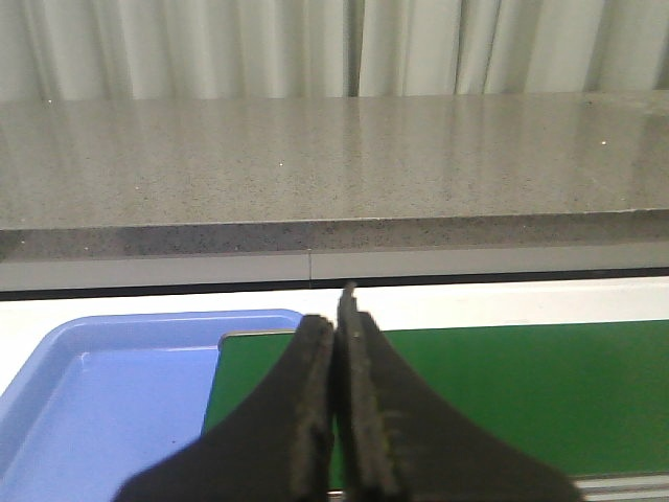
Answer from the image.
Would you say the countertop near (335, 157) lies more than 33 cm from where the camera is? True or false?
true
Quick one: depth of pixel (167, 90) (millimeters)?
Its depth is about 1189 mm.
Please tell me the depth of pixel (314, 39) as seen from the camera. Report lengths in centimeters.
It's 113.3 cm away.
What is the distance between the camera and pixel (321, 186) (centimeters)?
That's 68.4 cm.
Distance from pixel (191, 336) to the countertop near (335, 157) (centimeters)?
It's about 37.5 cm.
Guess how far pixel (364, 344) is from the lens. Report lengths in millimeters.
Somewhere near 99 mm.
